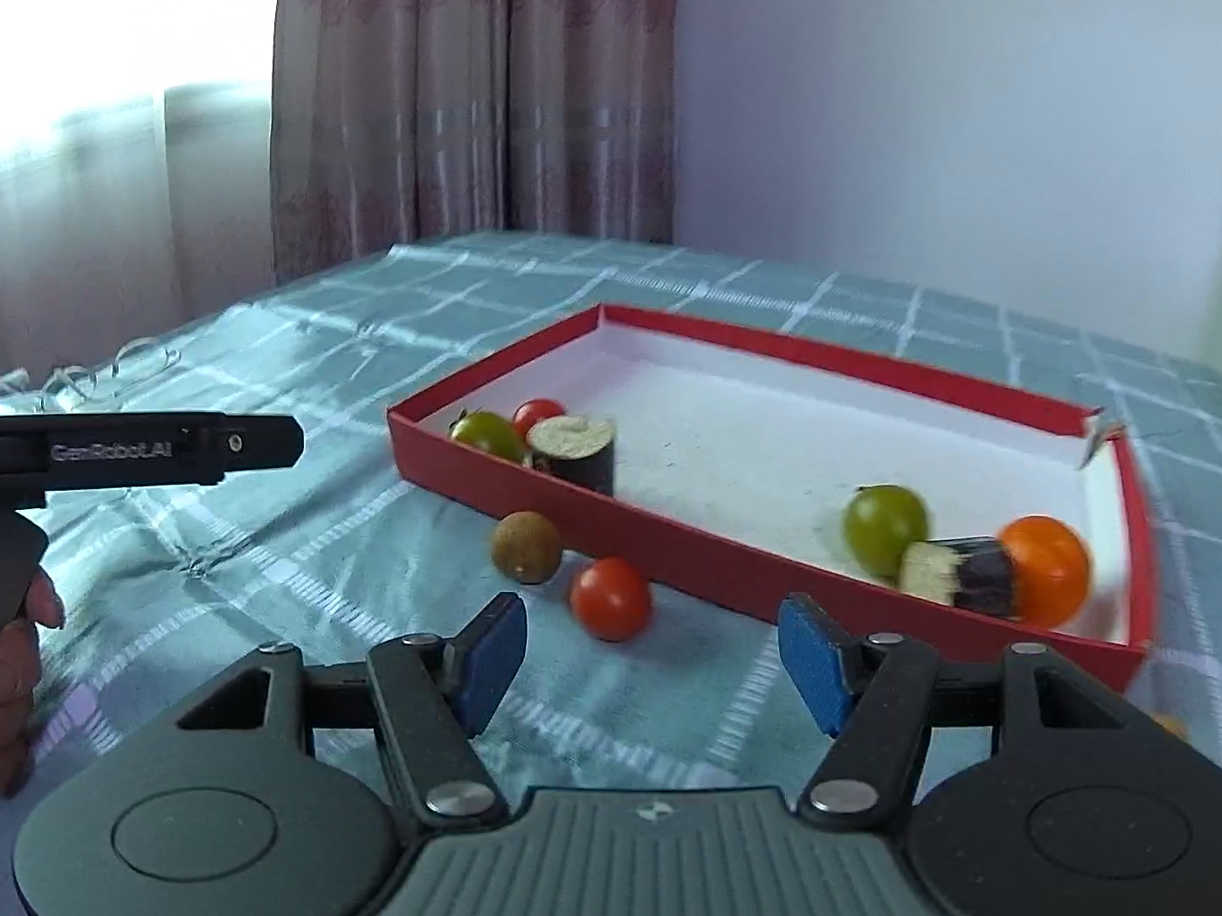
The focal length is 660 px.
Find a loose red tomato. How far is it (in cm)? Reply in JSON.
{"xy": [611, 597], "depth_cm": 20.3}
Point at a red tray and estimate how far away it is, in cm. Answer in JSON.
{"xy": [686, 557], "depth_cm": 21.8}
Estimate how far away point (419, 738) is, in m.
0.066
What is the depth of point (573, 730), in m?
0.176
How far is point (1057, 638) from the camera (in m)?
0.162
